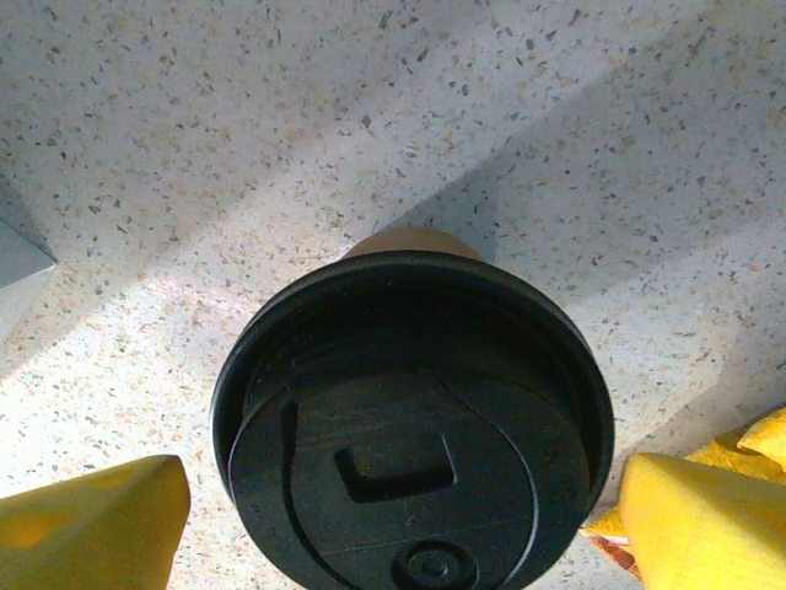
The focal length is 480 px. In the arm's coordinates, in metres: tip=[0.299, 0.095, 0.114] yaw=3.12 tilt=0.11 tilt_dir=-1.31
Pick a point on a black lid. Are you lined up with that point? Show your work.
Black lid: at (413, 408)
Spot straight below the gripper: (402, 476)
Offset right in the picture ≈ 0.002 m
Offset up in the picture ≈ 0.017 m
Picture right, in the arm's axes = (cos(yaw), sin(yaw)) = (cos(3.12), sin(3.12)) = (-1.000, 0.022)
Picture up, in the arm's axes = (-sin(yaw), cos(yaw)) = (-0.022, -1.000)
Move = offset right × picture right + offset up × picture up = 0.002 × (-1.000, 0.022) + 0.017 × (-0.022, -1.000) = (-0.002, -0.017) m
New position = tip + move = (0.299, 0.095) + (-0.002, -0.017) = (0.297, 0.078) m
Length of the move = √((-0.002)² + (-0.017)²) = 0.017 m
Lined up (within 0.02 m)? 0.017 < 0.02, so yes
